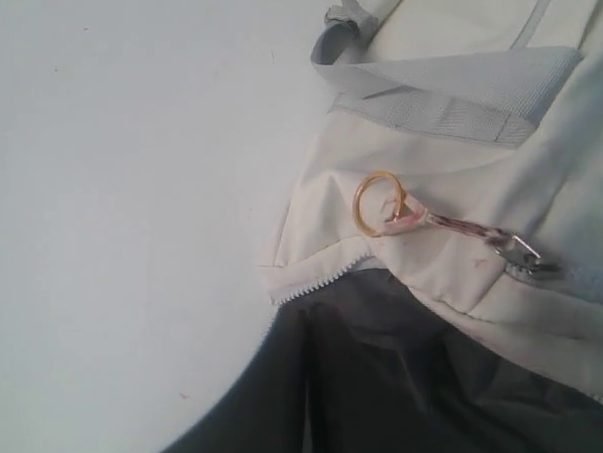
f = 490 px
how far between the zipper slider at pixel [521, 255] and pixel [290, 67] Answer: 223 mm
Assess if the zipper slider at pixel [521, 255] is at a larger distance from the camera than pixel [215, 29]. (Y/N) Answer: N
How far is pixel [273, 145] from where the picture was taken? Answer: 349 mm
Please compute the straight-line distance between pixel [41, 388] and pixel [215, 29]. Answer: 266 mm
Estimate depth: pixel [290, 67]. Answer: 355 mm
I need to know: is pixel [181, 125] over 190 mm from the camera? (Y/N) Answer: Y
